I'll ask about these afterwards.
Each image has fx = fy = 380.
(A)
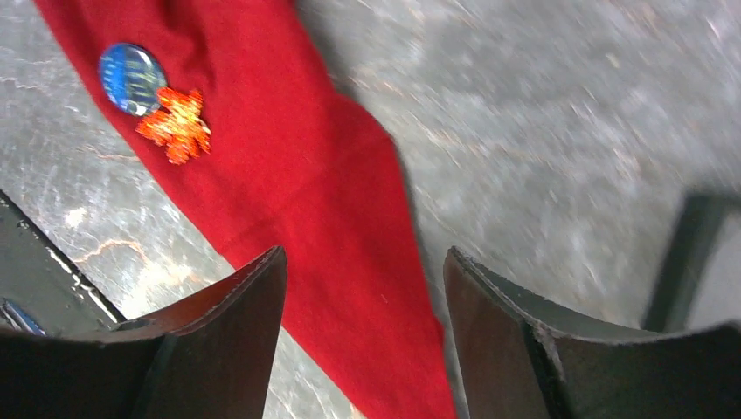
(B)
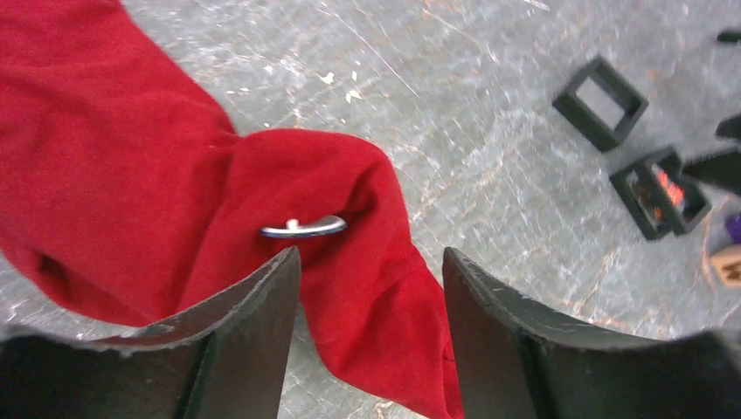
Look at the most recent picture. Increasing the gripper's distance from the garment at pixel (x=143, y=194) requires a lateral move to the right.
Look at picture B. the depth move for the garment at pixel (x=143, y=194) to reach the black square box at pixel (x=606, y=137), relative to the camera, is farther
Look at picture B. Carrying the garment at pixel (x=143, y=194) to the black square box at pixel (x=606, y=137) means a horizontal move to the right in the frame.
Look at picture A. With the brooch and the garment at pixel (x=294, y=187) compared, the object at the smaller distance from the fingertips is the garment.
